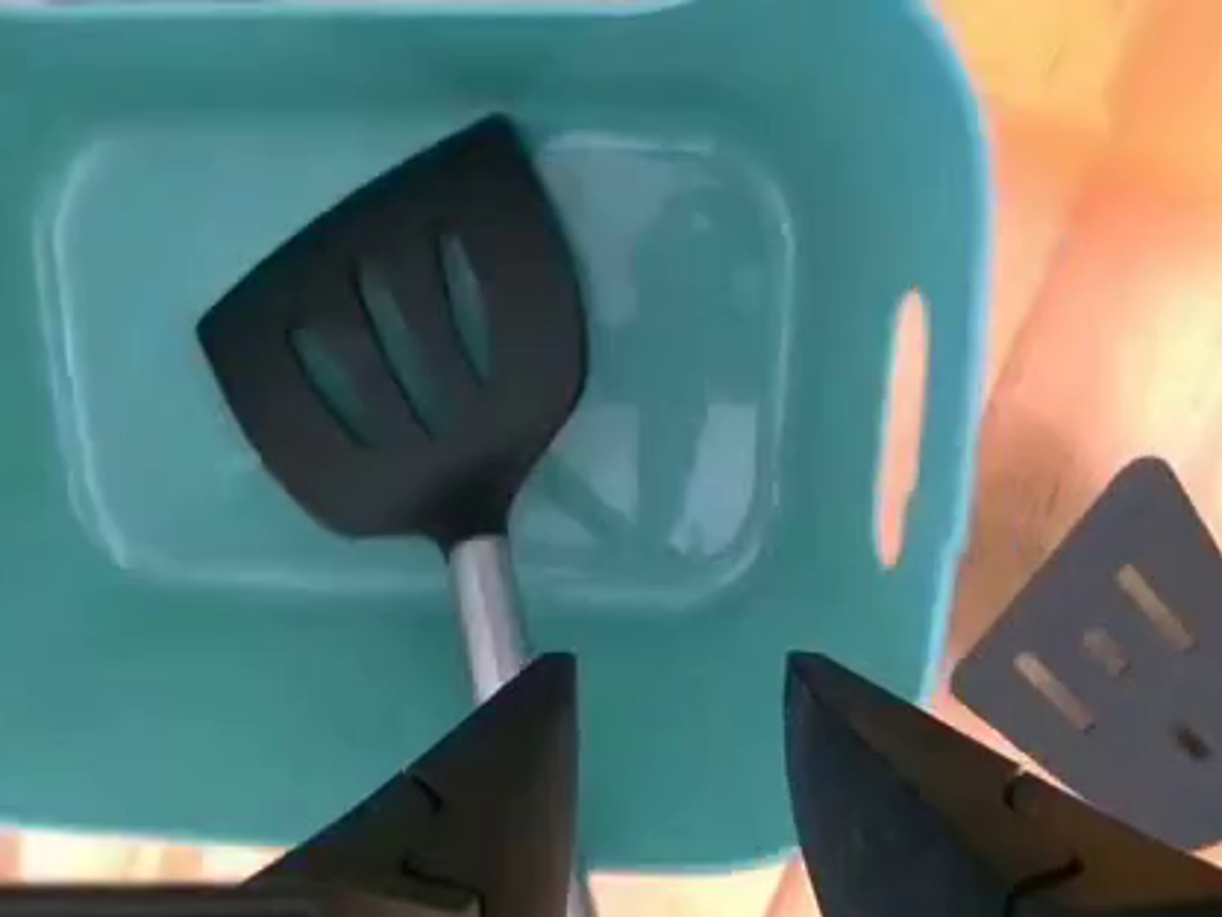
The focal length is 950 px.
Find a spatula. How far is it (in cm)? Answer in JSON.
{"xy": [392, 339], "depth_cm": 27.7}
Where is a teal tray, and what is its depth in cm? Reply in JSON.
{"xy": [66, 642], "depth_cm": 28.0}
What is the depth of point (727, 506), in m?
0.306
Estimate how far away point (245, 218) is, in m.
0.291
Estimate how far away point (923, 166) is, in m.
0.191
